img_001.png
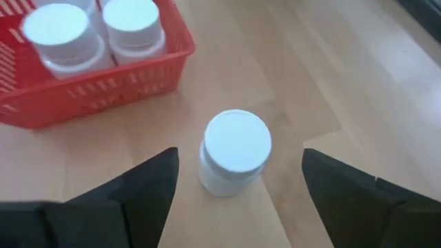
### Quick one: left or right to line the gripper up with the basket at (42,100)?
Left

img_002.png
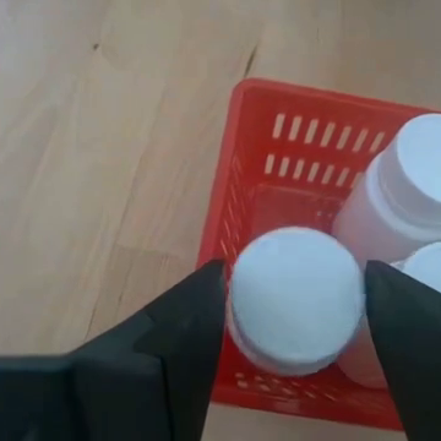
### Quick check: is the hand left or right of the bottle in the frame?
Left

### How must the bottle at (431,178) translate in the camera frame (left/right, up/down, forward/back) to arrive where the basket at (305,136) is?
Left 3.6 cm, up 2.2 cm, forward 4.0 cm

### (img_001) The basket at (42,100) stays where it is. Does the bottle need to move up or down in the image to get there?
Up

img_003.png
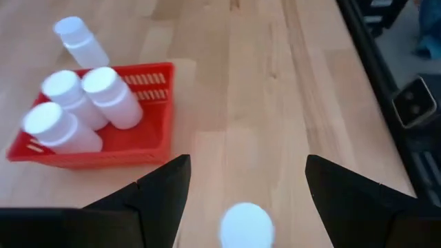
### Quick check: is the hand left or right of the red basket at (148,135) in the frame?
Right

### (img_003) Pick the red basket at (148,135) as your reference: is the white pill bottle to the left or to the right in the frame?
Left

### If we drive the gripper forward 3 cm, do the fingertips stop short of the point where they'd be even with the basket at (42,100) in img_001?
Yes

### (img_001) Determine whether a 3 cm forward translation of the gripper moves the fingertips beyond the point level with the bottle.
Yes

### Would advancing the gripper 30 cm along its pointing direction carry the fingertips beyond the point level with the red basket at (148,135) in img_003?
Yes

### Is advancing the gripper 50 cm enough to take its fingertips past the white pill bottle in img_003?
Yes

